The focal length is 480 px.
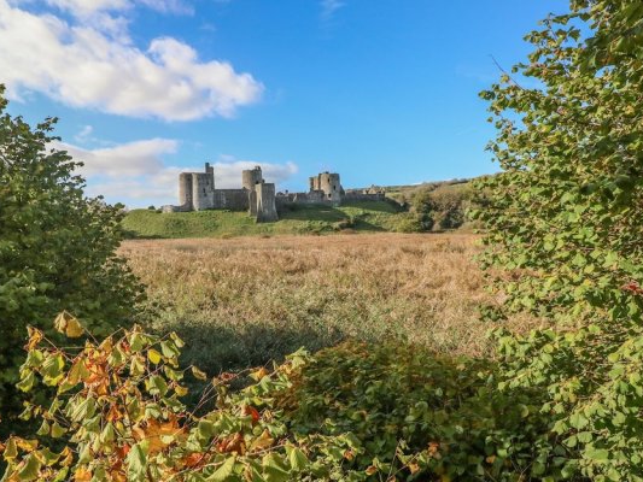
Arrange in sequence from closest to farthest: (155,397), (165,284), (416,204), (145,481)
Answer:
(145,481) → (155,397) → (165,284) → (416,204)

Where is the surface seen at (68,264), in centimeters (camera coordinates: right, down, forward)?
(-448, 42, 827)

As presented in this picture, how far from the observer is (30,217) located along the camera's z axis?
6.56 metres

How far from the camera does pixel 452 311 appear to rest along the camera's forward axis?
1377 cm

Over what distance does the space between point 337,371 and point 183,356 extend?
15.8ft

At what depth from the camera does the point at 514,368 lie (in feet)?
17.5

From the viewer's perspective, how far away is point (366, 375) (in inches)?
284

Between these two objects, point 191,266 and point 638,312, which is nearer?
point 638,312

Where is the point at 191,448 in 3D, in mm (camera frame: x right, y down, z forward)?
(-696, 1110, 2524)

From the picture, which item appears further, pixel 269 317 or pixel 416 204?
pixel 416 204

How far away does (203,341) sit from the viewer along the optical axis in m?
12.0

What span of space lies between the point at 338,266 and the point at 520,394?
608 inches

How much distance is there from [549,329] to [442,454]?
1940 mm

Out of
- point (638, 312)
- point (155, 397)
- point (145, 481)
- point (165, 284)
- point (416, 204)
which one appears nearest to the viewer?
point (145, 481)

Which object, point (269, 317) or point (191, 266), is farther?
point (191, 266)

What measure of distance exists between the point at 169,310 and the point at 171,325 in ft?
5.21

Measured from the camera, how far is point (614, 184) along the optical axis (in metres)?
3.12

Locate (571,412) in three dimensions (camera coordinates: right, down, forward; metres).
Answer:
(2.32, 1.60, 4.57)

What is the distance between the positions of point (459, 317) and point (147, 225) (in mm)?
62949

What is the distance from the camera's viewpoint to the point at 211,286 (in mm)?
17035

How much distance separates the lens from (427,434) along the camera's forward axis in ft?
19.0

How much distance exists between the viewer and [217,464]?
7.50ft

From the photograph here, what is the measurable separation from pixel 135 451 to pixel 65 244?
6583mm
